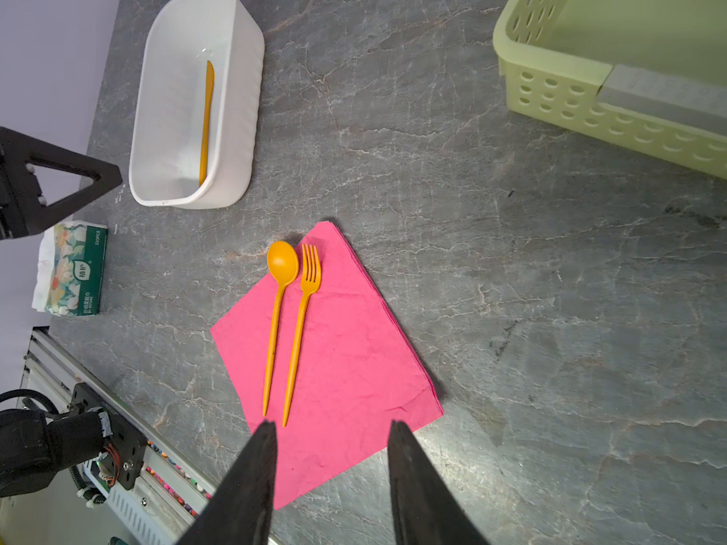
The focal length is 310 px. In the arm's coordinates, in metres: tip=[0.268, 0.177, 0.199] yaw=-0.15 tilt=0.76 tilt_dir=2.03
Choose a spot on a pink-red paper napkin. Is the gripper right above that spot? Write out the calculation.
Pink-red paper napkin: at (364, 383)
Spot straight below the gripper: (435, 356)
Gap right in the image ~ -0.064 m
Gap up in the image ~ -0.027 m
Image right, in the arm's axes = (cos(yaw), sin(yaw)) = (cos(-0.15), sin(-0.15)) = (0.989, -0.149)
Image up, in the arm's axes = (-sin(yaw), cos(yaw)) = (0.149, 0.989)
Move = gap right * image right + gap up * image up = -0.064 * (0.989, -0.149) + (-0.027) * (0.149, 0.989) = (-0.067, -0.017) m
Goal = tip + move = (0.268, 0.177) + (-0.067, -0.017) = (0.201, 0.160) m
Distance to move = sqrt((-0.067)**2 + (-0.017)**2) = 0.069 m
Lined up (within 0.02 m)? 0.069 >= 0.02, so no
